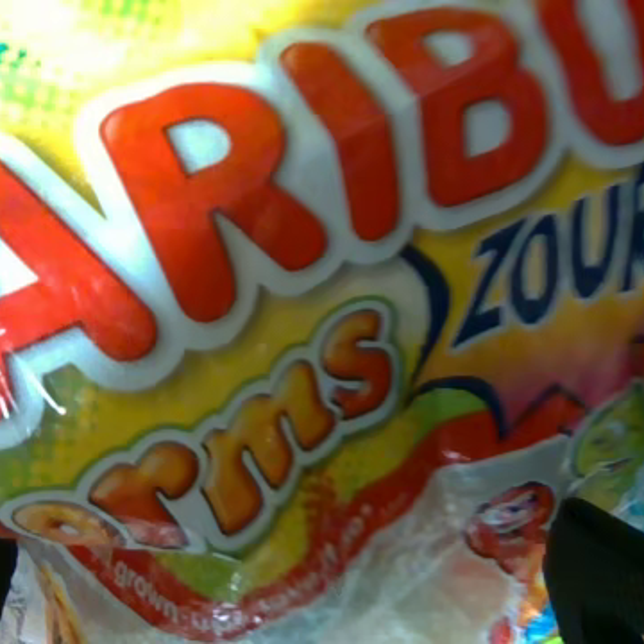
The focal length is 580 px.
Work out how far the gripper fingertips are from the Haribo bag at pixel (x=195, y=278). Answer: about 5.8cm
